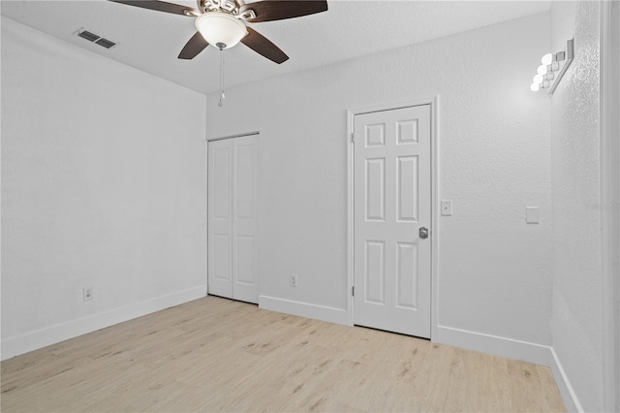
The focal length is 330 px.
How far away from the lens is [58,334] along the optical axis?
109 inches

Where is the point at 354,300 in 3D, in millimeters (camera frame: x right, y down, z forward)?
(422, 895, 3119)

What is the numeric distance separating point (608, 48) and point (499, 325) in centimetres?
202

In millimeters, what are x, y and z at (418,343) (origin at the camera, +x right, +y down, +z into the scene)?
(893, 1133, 2693)

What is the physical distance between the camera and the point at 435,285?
272 cm

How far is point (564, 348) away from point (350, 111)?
2.40 m

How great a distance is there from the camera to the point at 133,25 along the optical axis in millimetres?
2572

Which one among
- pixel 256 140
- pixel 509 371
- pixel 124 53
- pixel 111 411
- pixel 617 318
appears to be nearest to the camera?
pixel 617 318

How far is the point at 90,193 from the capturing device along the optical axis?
119 inches

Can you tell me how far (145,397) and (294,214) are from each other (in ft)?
6.65

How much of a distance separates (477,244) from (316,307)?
162 cm

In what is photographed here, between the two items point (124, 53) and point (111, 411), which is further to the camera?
point (124, 53)

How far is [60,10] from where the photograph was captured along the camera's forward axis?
7.84 feet

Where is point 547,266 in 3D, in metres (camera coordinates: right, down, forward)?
(1.72, 0.43, 2.35)

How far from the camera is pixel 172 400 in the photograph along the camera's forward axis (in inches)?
75.2

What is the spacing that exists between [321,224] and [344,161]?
0.67 m

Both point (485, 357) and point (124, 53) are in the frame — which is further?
point (124, 53)

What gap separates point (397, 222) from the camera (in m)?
2.91

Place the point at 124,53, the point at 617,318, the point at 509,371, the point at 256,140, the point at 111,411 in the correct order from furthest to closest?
the point at 256,140
the point at 124,53
the point at 509,371
the point at 111,411
the point at 617,318

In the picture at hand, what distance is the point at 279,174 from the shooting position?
357 centimetres

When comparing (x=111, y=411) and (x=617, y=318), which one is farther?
(x=111, y=411)

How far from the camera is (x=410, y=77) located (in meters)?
2.86

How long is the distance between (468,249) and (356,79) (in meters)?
1.83
